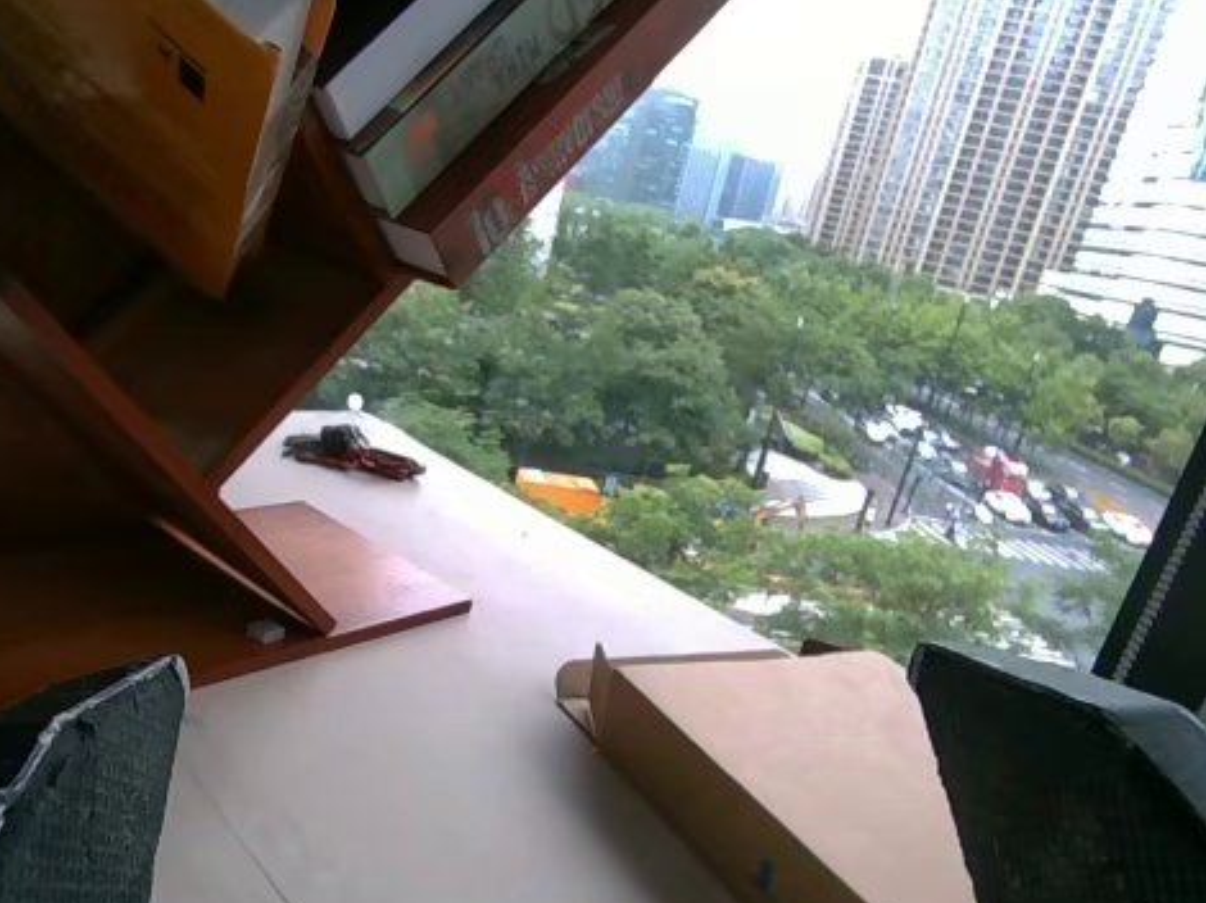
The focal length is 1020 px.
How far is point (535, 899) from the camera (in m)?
0.350
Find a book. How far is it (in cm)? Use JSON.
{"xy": [558, 119], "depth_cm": 36.2}
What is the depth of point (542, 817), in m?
0.399
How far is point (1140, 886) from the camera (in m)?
0.068
